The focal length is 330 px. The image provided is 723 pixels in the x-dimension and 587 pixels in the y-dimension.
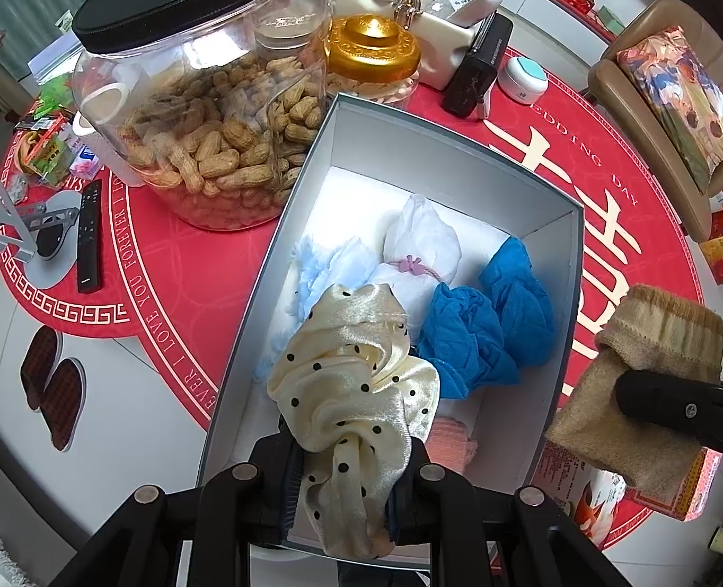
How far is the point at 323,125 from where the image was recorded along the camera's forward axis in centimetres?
18.5

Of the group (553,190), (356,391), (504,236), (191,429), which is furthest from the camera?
(191,429)

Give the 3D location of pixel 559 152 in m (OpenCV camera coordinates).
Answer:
(0.257, -0.188, 0.340)

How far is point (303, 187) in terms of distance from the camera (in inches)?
7.85

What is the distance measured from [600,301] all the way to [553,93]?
318mm

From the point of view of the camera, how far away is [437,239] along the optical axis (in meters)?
0.226

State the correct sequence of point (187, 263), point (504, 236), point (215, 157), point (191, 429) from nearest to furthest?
point (215, 157)
point (187, 263)
point (504, 236)
point (191, 429)

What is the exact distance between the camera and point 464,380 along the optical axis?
189 mm

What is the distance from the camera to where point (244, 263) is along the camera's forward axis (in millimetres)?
261

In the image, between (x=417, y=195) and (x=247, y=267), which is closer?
(x=417, y=195)

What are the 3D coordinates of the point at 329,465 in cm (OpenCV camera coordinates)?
(-0.8, 4.6, 7.9)

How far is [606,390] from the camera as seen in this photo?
0.103m

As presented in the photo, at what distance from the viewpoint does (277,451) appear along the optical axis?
3.25 inches

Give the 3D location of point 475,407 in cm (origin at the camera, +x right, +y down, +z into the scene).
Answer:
(10.3, 9.9, 26.6)

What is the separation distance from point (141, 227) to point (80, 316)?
0.178m

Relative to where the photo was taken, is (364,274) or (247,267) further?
(247,267)

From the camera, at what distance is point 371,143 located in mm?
238

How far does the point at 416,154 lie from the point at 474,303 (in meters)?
0.121

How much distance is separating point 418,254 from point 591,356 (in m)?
0.252

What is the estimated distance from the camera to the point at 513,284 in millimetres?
204

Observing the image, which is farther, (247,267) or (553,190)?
(247,267)

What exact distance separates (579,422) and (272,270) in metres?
0.182

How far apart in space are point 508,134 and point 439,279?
242mm
